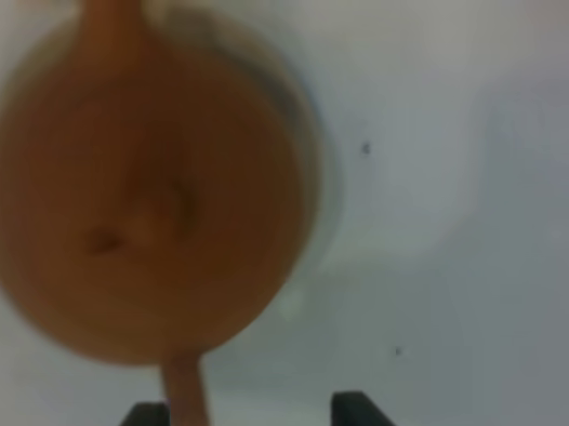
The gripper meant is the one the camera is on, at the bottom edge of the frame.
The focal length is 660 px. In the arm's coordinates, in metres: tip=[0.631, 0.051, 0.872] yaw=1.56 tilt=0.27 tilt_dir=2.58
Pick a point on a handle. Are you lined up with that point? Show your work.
Handle: pixel (183, 383)
Where the gripper would land: (196, 335)
Gap right in the picture ~ -0.003 m
Gap up in the picture ~ -0.015 m
Picture right, in the arm's axes = (cos(yaw), sin(yaw)) = (cos(1.56), sin(1.56)) = (0.011, 1.000)
Picture up, in the arm's axes = (-sin(yaw), cos(yaw)) = (-1.000, 0.011)
Move = gap right * picture right + gap up * picture up = -0.003 * (0.011, 1.000) + (-0.015) * (-1.000, 0.011) = (0.015, -0.003) m
New position = tip + move = (0.631, 0.051) + (0.015, -0.003) = (0.646, 0.048) m
Distance to move = sqrt(0.015**2 + (-0.003)**2) = 0.015 m
Lined up (within 0.02 m)? 0.015 < 0.02, so yes
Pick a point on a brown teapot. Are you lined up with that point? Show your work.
Brown teapot: pixel (142, 210)
Where the gripper would land: (196, 335)
Gap right in the picture ~ -0.014 m
Gap up in the picture ~ 0.034 m
Picture right, in the arm's axes = (cos(yaw), sin(yaw)) = (cos(1.56), sin(1.56)) = (0.011, 1.000)
Picture up, in the arm's axes = (-sin(yaw), cos(yaw)) = (-1.000, 0.011)
Move = gap right * picture right + gap up * picture up = -0.014 * (0.011, 1.000) + 0.034 * (-1.000, 0.011) = (-0.034, -0.014) m
New position = tip + move = (0.631, 0.051) + (-0.034, -0.014) = (0.597, 0.037) m
Distance to move = sqrt((-0.034)**2 + (-0.014)**2) = 0.037 m
Lined up (within 0.02 m)? 0.037 >= 0.02, so no
